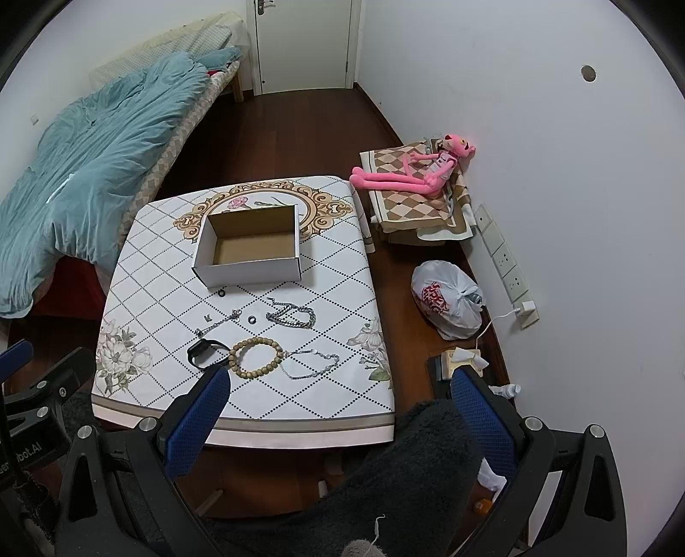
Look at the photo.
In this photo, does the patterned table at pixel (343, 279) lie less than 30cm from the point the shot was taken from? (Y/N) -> N
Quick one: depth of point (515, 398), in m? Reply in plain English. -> From where the picture was taken, point (515, 398) is about 0.696m away.
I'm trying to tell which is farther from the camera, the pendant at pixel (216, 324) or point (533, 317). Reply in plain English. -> Between the pendant at pixel (216, 324) and point (533, 317), the object deeper in the scene is point (533, 317).
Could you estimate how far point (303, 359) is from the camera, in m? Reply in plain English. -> The distance from the camera to point (303, 359) is 0.395m.
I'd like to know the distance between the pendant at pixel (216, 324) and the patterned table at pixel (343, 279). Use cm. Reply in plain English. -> As the crow flies, the pendant at pixel (216, 324) to the patterned table at pixel (343, 279) is 23.4cm.
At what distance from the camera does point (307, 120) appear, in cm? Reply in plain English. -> The z-distance from the camera to point (307, 120) is 158.8cm.
